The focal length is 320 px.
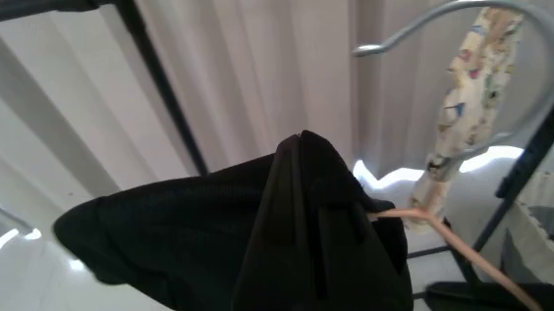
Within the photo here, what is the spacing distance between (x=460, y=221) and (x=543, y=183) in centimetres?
41.4

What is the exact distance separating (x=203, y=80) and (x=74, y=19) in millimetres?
359

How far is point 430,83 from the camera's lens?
1.090m

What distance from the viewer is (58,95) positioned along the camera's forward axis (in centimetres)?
90.5

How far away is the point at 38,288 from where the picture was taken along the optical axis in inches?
51.65

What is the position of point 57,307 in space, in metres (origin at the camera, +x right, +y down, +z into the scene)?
(-0.875, 0.608, 1.256)

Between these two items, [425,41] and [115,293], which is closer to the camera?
[425,41]

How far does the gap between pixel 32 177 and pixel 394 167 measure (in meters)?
1.380

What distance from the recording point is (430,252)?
121.9 cm

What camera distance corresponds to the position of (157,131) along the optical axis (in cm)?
104.2

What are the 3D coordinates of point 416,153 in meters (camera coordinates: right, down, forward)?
(0.587, -0.007, 1.341)

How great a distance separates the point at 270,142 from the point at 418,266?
28.38 inches

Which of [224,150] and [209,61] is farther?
[224,150]

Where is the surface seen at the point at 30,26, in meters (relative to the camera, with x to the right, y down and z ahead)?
(-0.601, -0.315, 0.769)

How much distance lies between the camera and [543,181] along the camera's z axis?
0.891 meters

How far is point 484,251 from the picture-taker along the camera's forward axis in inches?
42.43

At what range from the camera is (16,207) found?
116.6cm

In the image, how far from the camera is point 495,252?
1076mm

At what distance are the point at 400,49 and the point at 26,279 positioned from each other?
67.94 inches

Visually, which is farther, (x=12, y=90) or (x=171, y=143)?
(x=171, y=143)

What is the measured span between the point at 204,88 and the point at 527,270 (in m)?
1.055
